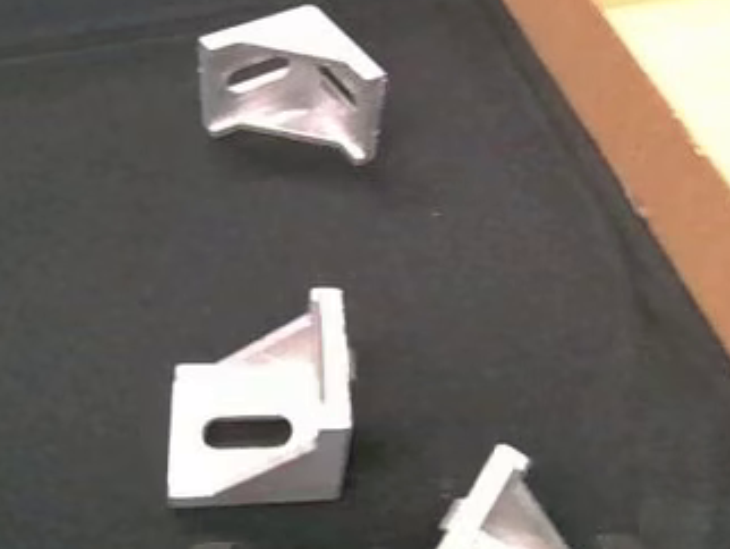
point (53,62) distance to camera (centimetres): 29.3
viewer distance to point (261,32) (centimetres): 26.1
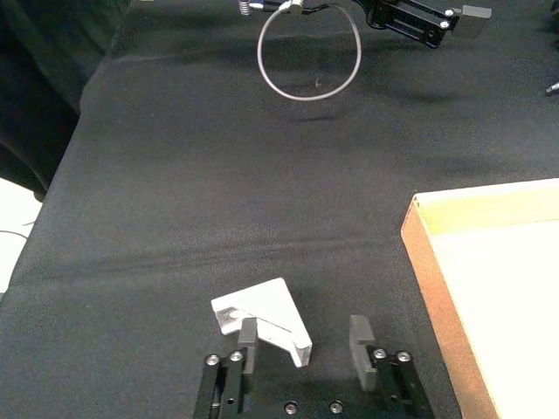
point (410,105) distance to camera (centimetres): 31.2
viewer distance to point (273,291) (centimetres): 18.1
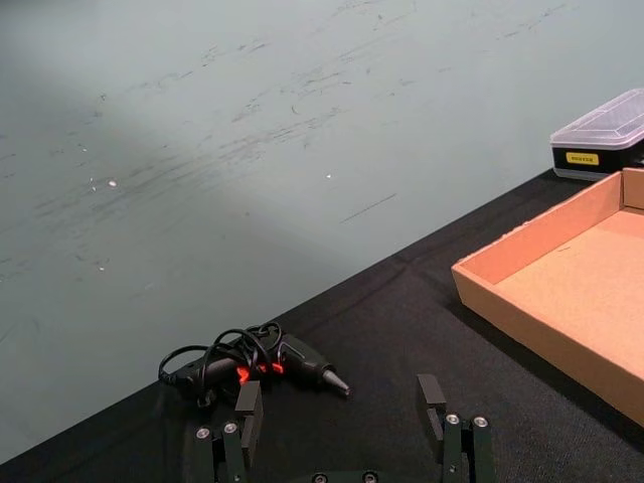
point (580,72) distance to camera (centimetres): 78.2
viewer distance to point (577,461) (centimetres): 20.0
